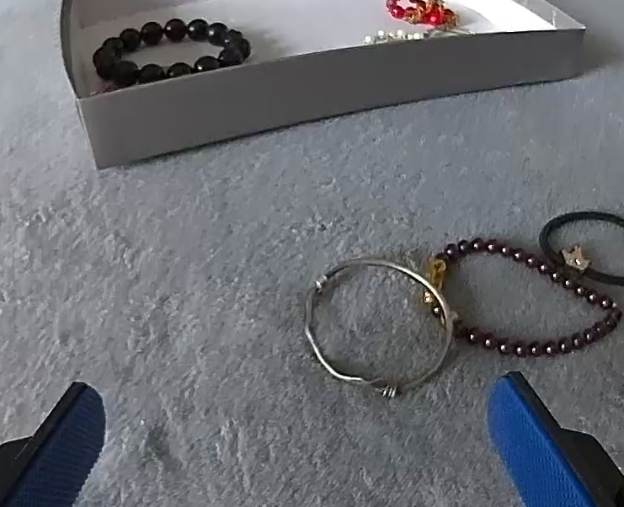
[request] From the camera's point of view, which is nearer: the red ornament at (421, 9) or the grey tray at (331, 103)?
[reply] It's the grey tray.
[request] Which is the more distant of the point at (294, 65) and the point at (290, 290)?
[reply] I'd go with the point at (294, 65).
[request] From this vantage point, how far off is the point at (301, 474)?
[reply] Estimated at 133 millimeters.
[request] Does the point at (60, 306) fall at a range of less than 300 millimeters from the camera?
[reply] Yes
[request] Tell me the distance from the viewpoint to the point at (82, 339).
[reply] About 157 millimeters.
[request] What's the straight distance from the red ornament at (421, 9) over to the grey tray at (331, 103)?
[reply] It comes to 145 millimeters.
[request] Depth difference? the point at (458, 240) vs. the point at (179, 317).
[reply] 28 millimeters farther.
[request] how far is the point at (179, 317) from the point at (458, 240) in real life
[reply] Somewhere around 107 millimeters.
